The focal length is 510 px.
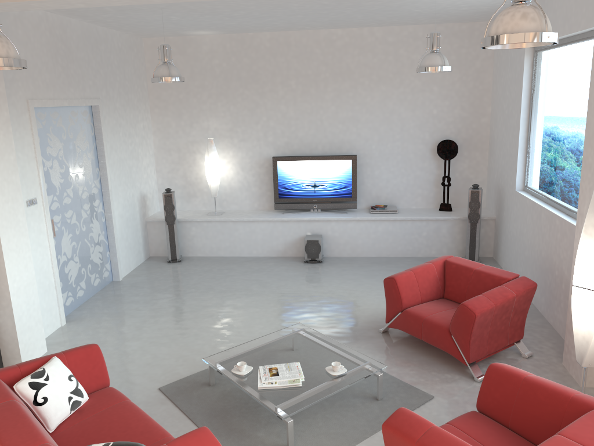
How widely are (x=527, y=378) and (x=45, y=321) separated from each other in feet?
15.9

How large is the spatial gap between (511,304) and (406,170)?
13.1 ft

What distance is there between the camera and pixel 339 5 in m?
5.95

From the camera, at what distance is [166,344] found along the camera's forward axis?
5421 millimetres

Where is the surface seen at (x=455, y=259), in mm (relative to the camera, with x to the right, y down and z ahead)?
(1710, 391, 5545)

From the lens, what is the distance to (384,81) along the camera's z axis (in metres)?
8.08

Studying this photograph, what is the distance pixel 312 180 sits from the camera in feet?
27.3

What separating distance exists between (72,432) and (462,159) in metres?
6.79

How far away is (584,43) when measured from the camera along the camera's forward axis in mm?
5027

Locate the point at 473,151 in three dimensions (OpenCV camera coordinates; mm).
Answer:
(2810, -1140, 8183)

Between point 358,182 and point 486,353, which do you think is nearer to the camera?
point 486,353

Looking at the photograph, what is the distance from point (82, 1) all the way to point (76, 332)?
11.5ft

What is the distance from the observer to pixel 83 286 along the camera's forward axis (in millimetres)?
6623

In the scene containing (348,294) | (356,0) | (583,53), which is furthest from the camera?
(348,294)

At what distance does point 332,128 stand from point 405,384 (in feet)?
15.9

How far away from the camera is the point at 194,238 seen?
331 inches

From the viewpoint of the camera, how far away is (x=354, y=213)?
8228 mm

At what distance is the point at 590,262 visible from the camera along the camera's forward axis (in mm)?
3713

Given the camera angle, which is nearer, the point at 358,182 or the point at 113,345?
the point at 113,345

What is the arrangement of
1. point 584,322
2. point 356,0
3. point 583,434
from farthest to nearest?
point 356,0, point 584,322, point 583,434

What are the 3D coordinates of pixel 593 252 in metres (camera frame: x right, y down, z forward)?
(2.13, 0.21, 3.69)

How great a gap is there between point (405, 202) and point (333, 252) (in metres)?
1.48

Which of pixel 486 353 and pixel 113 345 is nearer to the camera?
pixel 486 353
